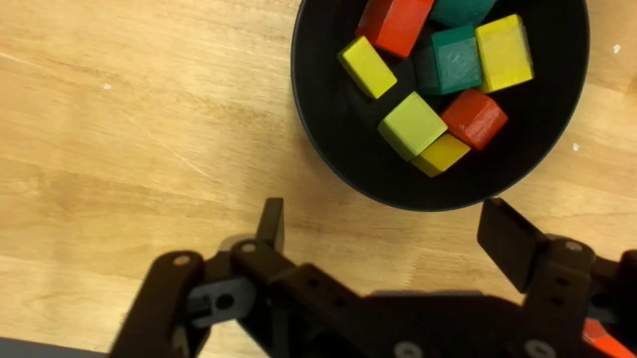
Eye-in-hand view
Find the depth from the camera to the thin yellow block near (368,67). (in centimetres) 23.3
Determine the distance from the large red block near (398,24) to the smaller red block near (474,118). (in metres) 0.076
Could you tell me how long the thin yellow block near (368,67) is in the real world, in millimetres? 38
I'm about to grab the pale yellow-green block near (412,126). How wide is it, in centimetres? 3.8
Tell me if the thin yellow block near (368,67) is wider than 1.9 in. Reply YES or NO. NO
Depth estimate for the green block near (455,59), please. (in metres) 0.227
